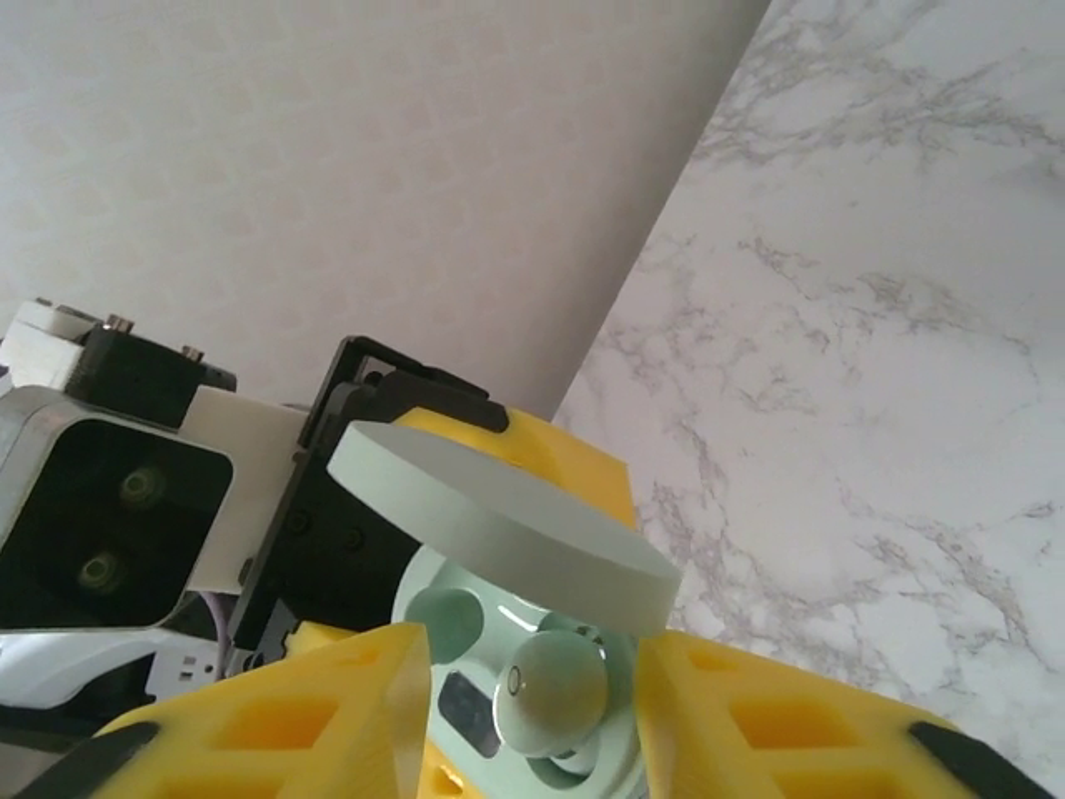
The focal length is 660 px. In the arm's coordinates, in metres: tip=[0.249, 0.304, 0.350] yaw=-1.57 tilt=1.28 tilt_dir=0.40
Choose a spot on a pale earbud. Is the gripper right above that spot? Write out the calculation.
Pale earbud: at (549, 703)
Where the gripper would land: (562, 659)
Offset right in the picture ~ -0.003 m
Offset up in the picture ~ -0.006 m
Picture right, in the arm's axes = (cos(yaw), sin(yaw)) = (cos(-1.57), sin(-1.57)) = (0.001, -1.000)
Picture up, in the arm's axes = (-sin(yaw), cos(yaw)) = (1.000, 0.001)
Move = offset right * picture right + offset up * picture up = -0.003 * (0.001, -1.000) + (-0.006) * (1.000, 0.001) = (-0.006, 0.003) m
Target = tip + move = (0.249, 0.304) + (-0.006, 0.003) = (0.243, 0.307) m
Distance to move = sqrt((-0.006)**2 + 0.003**2) = 0.007 m
Lined up (within 0.02 m)? 0.007 < 0.02, so yes
